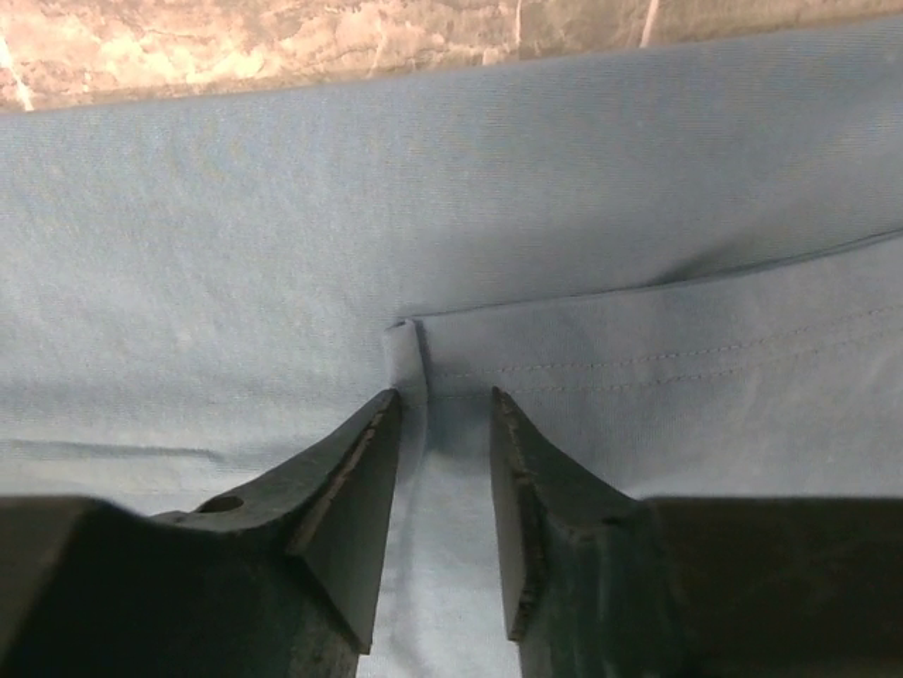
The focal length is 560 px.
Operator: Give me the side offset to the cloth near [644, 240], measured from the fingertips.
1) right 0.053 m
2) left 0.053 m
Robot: 1)
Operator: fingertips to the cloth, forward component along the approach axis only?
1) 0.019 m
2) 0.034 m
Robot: 2)
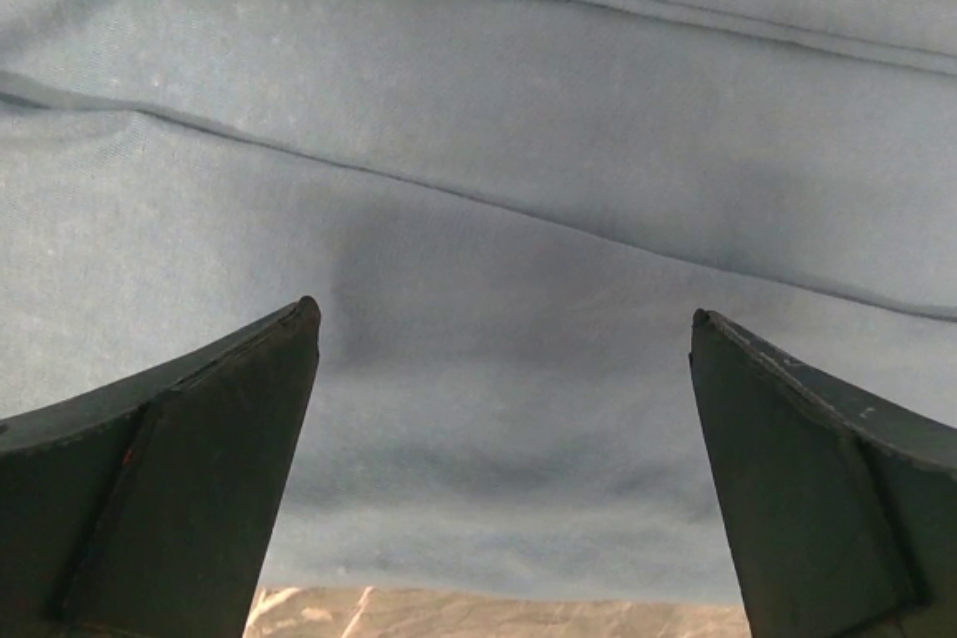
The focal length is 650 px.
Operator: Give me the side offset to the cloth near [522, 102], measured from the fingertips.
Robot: right 0.004 m
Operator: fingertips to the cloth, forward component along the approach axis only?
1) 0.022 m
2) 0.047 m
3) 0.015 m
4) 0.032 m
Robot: 2)
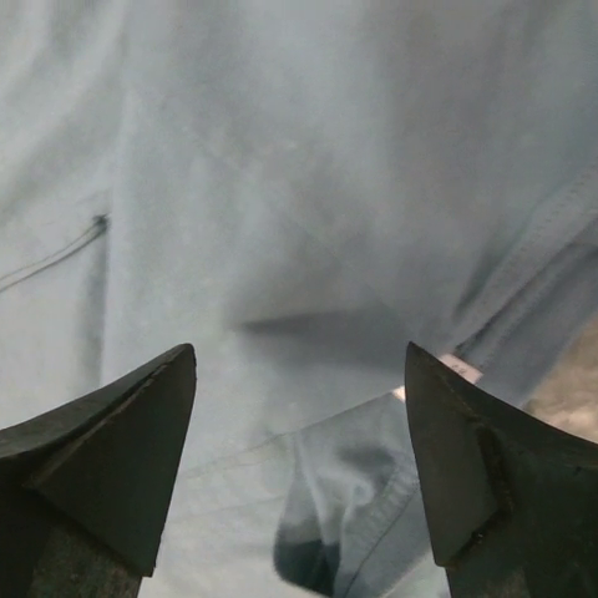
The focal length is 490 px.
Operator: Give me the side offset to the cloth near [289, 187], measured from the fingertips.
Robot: left 0.004 m
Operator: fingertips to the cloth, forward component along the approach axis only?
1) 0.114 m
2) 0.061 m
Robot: 2)
